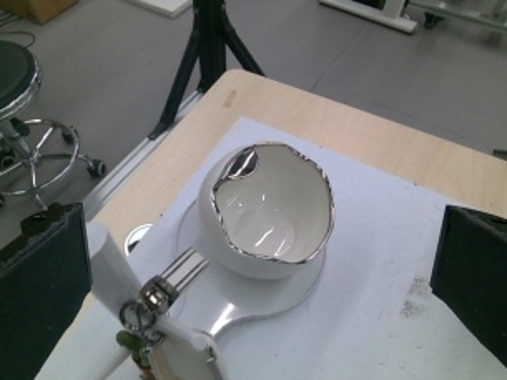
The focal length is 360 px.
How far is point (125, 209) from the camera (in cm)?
46.7
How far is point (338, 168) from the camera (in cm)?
47.2
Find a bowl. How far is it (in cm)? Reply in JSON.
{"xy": [265, 194], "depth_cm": 39.5}
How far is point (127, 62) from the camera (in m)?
1.645
